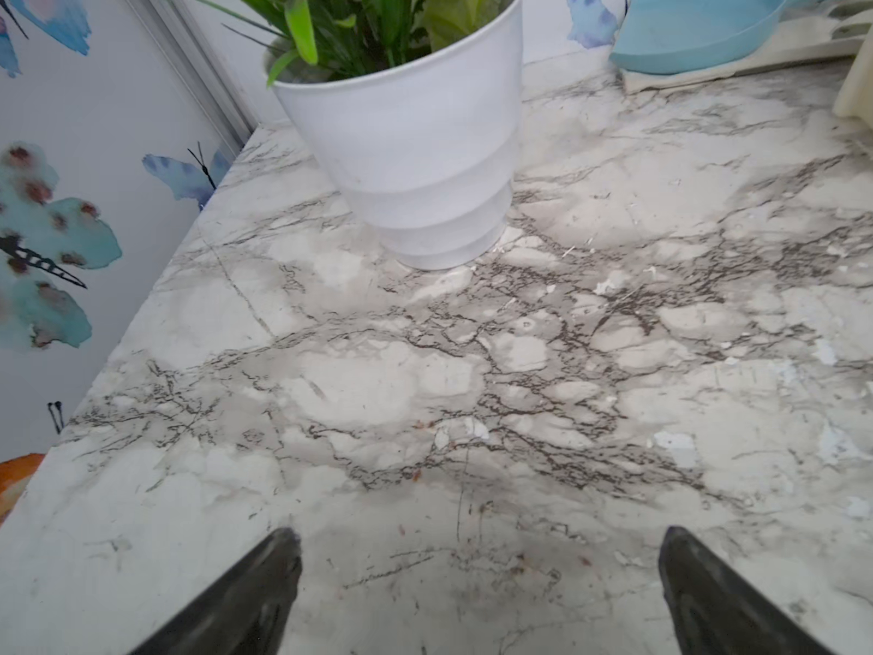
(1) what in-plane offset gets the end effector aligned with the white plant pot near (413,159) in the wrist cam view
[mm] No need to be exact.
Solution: 26mm left / 79mm up
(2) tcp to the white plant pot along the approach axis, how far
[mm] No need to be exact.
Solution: approximately 122mm
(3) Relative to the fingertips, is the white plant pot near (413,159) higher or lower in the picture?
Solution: higher
